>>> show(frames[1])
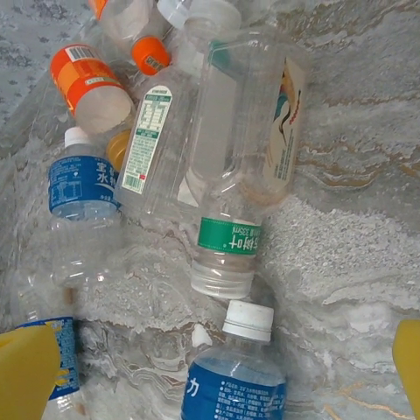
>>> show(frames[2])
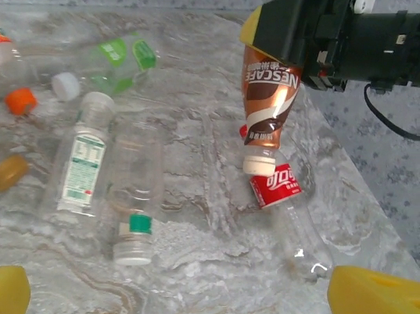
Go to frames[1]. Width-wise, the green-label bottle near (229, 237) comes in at 0.068 m.
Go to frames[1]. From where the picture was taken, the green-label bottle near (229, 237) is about 0.207 m away.
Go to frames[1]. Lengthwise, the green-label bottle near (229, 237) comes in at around 0.165 m.
